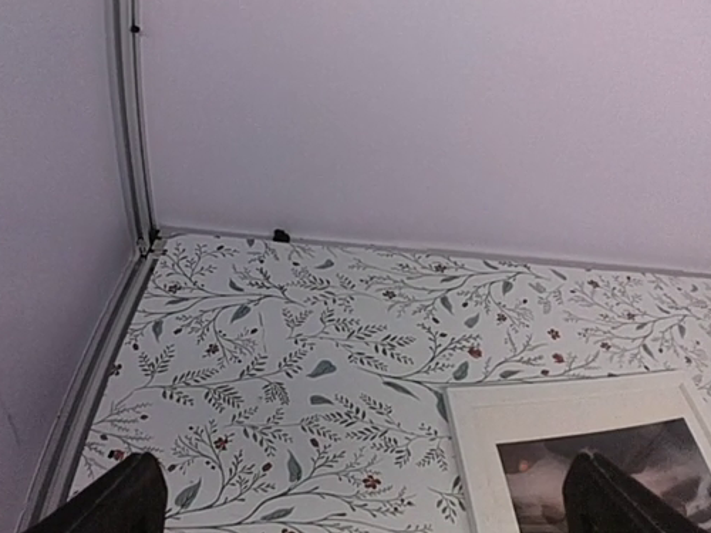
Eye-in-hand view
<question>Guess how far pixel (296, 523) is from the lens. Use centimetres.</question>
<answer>36.1 centimetres</answer>
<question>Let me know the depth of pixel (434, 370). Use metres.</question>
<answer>0.506 metres</answer>
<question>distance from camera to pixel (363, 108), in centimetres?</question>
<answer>55.7 centimetres</answer>
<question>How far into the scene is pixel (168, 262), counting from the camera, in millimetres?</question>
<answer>585 millimetres</answer>
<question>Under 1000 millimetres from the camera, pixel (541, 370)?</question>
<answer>yes</answer>
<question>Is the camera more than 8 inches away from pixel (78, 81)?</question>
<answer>yes</answer>
